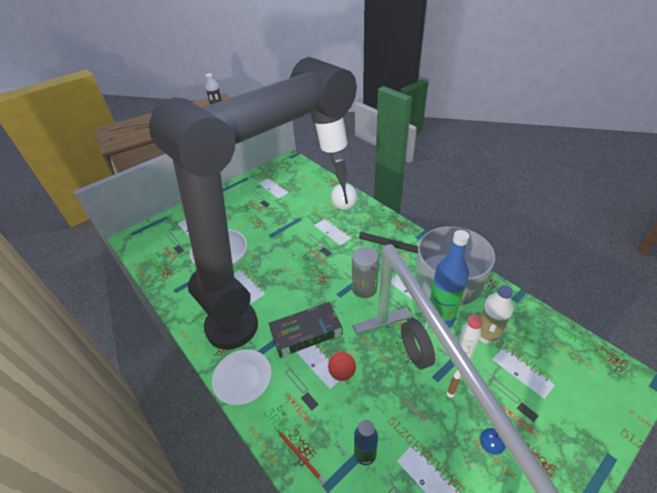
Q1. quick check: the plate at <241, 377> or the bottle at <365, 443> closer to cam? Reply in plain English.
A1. the bottle

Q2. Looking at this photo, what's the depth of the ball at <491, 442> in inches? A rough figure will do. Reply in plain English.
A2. Roughly 24 inches from the viewpoint.

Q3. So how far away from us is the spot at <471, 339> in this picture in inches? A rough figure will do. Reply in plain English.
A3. That's 36 inches.

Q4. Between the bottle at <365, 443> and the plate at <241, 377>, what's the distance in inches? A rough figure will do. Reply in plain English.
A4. Best guess: 14 inches.

